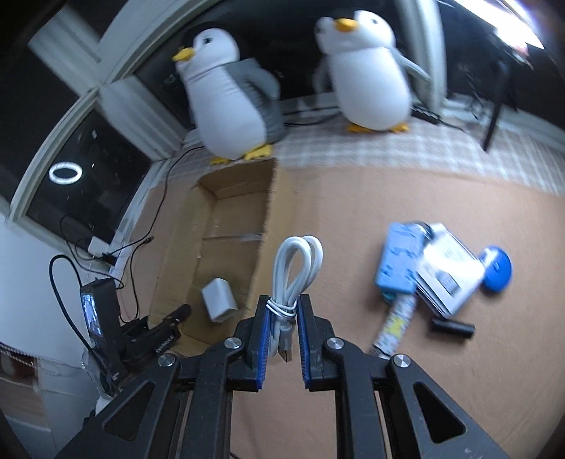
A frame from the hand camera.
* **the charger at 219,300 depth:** 0.26m
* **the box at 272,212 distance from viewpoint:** 0.24m
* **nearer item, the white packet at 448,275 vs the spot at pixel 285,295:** the spot at pixel 285,295
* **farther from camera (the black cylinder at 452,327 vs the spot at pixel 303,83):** the spot at pixel 303,83
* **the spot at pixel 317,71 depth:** 0.27m
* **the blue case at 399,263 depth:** 0.19m
